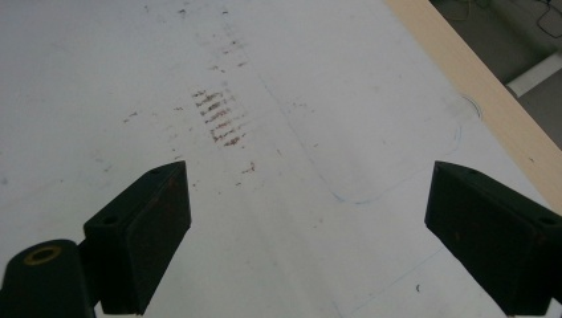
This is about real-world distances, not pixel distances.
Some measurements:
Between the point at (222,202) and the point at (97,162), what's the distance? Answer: 125 millimetres.
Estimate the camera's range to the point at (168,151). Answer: 283 millimetres.
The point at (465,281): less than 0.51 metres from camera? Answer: Yes.
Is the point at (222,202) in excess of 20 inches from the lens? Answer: No.
